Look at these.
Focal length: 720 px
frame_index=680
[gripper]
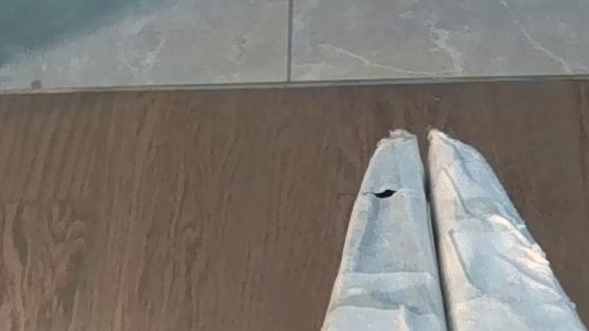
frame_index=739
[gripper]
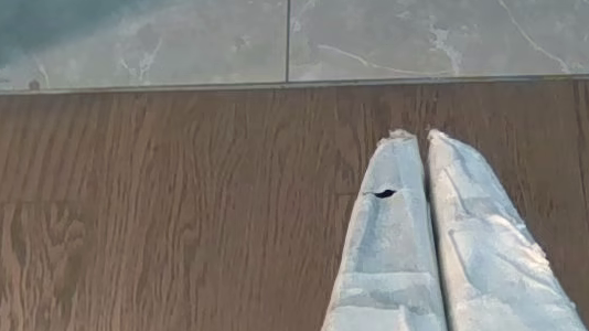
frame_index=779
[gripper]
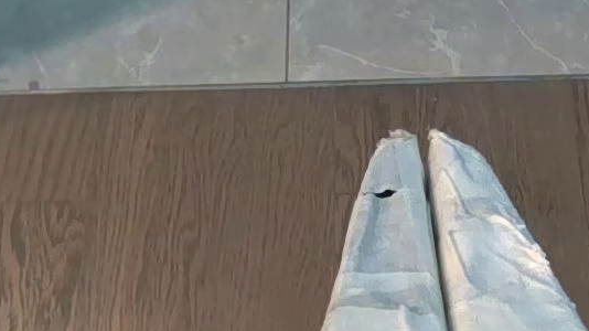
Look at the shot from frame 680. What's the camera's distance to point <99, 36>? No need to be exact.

0.85m.

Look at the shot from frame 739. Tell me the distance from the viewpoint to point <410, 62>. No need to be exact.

About 0.80m from the camera.

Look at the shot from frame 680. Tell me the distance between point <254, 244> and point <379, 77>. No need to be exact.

I get 0.23m.

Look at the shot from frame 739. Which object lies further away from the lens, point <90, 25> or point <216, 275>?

Point <90, 25> is deeper.

